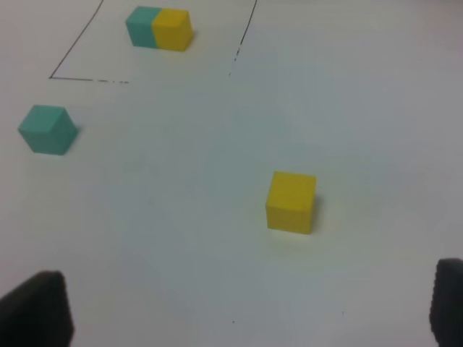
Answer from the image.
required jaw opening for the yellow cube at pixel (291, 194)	4.0 centimetres.
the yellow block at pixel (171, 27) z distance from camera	56.7 centimetres.
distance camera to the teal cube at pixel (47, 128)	47.4 centimetres.
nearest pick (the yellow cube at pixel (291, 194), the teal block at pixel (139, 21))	The yellow cube.
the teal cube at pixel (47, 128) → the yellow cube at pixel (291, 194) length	27.2 centimetres.
